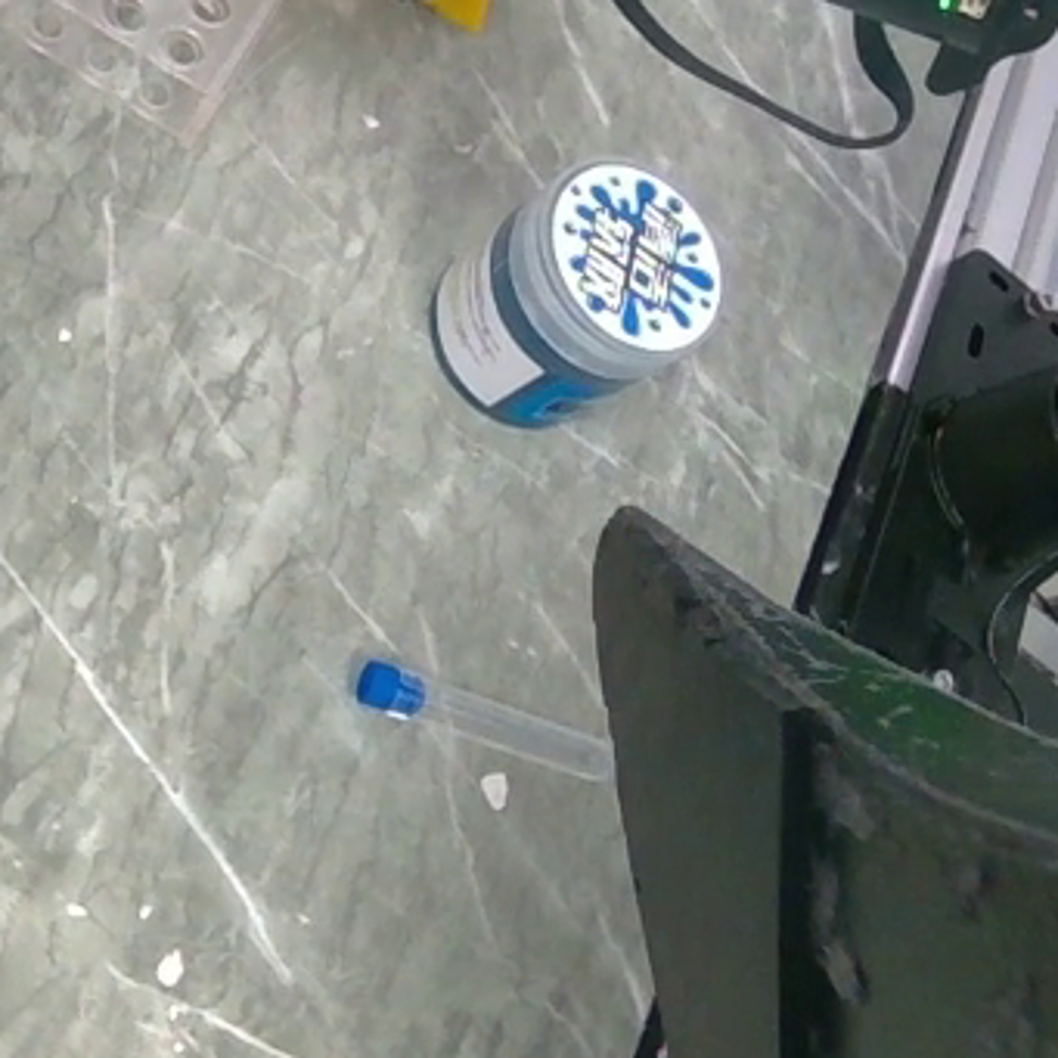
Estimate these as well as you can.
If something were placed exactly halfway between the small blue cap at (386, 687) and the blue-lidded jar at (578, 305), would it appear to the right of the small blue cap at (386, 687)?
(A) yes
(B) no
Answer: (A) yes
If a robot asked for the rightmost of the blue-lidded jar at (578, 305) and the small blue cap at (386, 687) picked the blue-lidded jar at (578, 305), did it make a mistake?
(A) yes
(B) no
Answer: (B) no
